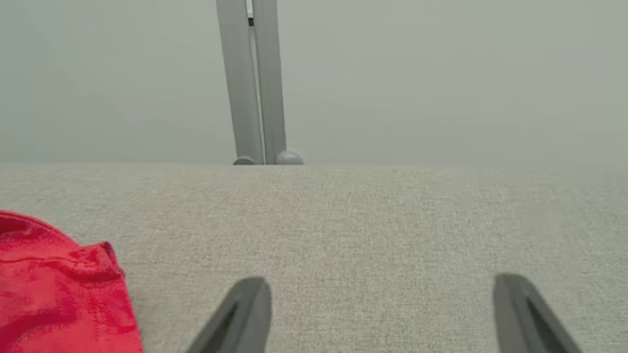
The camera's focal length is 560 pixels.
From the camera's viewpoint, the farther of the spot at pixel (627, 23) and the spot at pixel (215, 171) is the spot at pixel (627, 23).
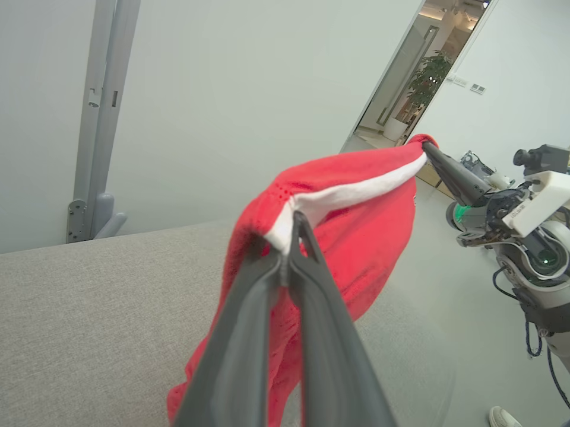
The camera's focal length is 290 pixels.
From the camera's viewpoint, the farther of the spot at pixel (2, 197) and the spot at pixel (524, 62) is the spot at pixel (524, 62).
